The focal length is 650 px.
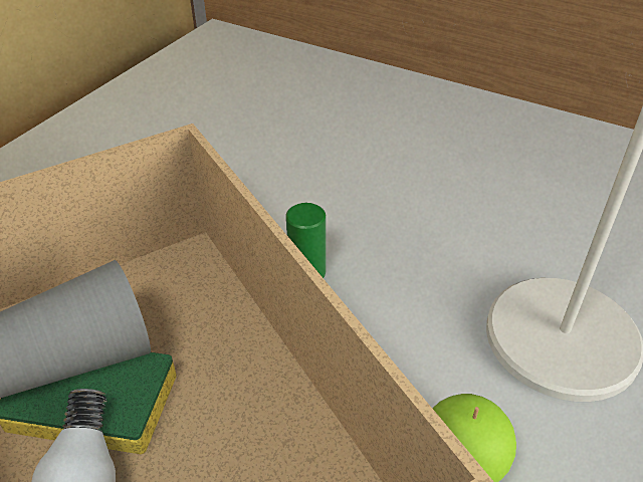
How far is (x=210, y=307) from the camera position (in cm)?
56.2

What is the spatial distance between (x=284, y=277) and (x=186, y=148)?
16.8 centimetres

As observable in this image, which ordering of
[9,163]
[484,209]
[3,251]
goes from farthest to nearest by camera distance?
1. [9,163]
2. [484,209]
3. [3,251]

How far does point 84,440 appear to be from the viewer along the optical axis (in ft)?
1.367

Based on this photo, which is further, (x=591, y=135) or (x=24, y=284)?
(x=591, y=135)

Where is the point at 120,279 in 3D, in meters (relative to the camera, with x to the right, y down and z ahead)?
(-0.143, 0.028, 0.466)

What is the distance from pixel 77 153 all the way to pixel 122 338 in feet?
1.151

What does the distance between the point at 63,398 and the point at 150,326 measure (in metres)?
0.099

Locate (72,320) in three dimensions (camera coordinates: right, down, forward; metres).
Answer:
(-0.170, 0.055, 0.448)

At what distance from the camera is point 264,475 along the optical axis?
1.474ft

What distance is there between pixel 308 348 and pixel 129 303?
0.133m

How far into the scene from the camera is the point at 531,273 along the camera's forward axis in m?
0.595

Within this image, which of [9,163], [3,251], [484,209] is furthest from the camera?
[9,163]

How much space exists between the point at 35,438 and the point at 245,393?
15.3 centimetres

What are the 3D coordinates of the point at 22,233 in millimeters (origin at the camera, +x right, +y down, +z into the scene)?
(-242, -6, 530)

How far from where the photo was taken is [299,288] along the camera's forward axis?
451 mm

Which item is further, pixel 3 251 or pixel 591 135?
pixel 591 135

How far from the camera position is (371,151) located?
0.738m

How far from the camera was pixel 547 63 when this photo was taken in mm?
774

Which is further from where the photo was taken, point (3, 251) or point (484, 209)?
point (484, 209)

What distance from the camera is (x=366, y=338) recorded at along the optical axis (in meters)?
0.388

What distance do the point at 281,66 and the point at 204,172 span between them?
1.225 feet

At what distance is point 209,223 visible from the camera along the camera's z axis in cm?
60.8
